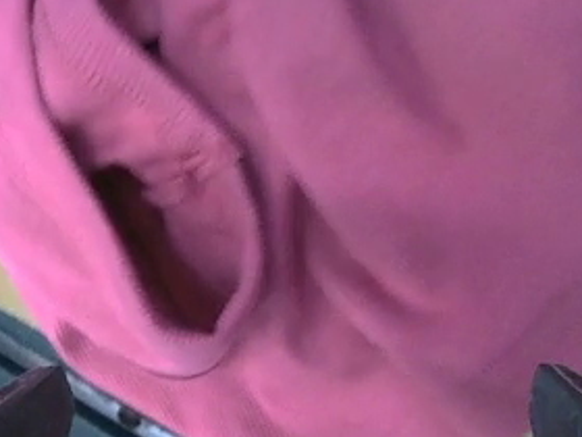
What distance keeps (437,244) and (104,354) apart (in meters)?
0.118

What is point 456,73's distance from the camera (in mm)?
156

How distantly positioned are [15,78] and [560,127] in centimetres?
13.3

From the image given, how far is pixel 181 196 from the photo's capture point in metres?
0.213

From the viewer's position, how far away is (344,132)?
17.7 centimetres

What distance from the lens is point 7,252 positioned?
23.9 centimetres

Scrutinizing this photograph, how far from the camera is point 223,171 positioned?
20.2 centimetres

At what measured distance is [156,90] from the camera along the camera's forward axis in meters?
0.200

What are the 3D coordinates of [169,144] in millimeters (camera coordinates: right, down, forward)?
(-30, -18, 206)

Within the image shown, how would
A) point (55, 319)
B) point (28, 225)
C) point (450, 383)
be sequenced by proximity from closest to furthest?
point (450, 383), point (28, 225), point (55, 319)

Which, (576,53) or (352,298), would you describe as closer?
(576,53)

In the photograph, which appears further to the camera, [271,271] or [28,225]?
[28,225]

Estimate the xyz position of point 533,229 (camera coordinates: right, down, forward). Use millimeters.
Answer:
(48, 2, 160)

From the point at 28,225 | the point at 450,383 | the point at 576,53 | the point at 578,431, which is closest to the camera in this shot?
the point at 578,431

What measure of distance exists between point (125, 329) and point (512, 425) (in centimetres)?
10.4

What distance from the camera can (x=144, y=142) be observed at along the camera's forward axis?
207mm

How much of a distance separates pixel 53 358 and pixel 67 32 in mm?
159

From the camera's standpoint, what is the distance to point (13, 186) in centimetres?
22.0

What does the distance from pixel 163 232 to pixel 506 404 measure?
0.100m

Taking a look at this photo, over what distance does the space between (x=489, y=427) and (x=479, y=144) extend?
0.063 meters

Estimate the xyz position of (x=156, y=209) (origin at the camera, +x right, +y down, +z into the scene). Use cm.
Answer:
(-3.5, -0.2, 21.8)

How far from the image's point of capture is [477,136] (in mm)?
157
